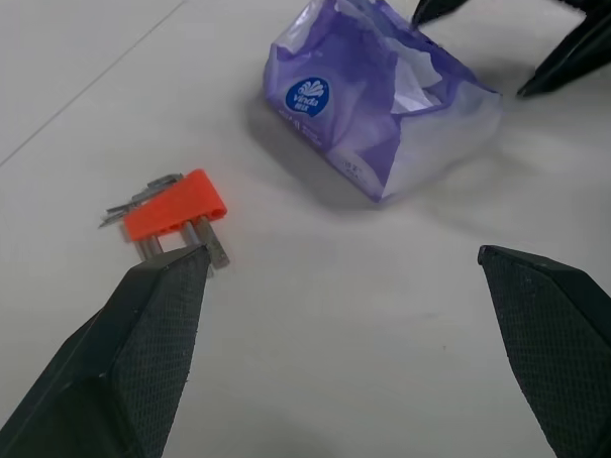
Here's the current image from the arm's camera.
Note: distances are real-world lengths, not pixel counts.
How distant is the spot at pixel (452,92) from the spot at pixel (331,213)?
=> about 86 mm
Is it more than 290 mm from the camera to the spot at pixel (331,213)? (Y/N)
=> N
Measure the straight-line distance from the spot at pixel (294,191) to the spot at pixel (498,279).
=> about 139 mm
What distance is the spot at pixel (498,279) from the camera at?
=> about 93 mm
I want to know how far the spot at pixel (575,60) is from the camera.
=> about 200 mm
What's the range from the camera to the spot at pixel (259,267)?
=> about 190 mm
If I'm looking through this camera, how far away is the spot at pixel (249,94)?
=> about 262 mm
In this picture, how far from the camera is the spot at pixel (294,191)?
=> about 218 mm
